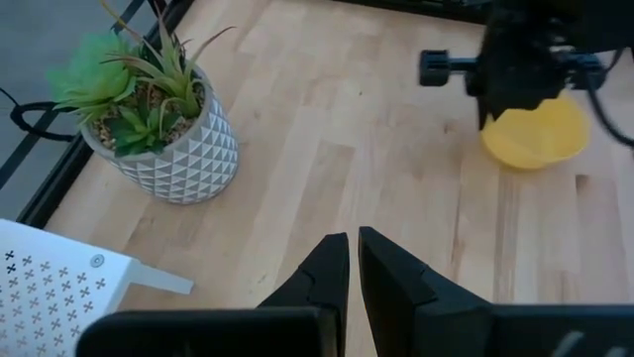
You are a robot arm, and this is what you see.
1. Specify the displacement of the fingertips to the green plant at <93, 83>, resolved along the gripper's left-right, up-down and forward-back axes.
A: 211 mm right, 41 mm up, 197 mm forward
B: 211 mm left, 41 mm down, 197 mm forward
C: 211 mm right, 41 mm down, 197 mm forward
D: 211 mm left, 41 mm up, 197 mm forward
D: 211 mm left, 41 mm up, 197 mm forward
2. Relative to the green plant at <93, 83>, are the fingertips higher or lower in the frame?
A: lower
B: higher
A: lower
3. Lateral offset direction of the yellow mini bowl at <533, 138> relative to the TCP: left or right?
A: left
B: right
B: right
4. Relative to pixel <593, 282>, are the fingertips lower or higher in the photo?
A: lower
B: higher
B: higher
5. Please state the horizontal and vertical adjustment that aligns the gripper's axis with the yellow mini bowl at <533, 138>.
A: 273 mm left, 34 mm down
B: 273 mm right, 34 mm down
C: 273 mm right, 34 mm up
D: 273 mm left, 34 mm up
B: 273 mm right, 34 mm down
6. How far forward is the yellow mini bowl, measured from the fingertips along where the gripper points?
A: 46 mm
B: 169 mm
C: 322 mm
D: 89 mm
C: 322 mm
